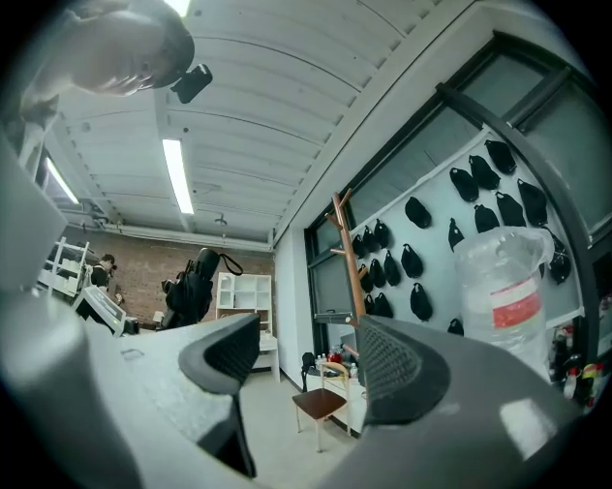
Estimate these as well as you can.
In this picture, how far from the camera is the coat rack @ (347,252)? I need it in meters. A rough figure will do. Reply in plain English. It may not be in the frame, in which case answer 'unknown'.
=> The coat rack @ (347,252) sits 0.5 m from the camera.
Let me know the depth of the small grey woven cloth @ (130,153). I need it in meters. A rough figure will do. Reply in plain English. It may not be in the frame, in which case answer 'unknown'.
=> unknown
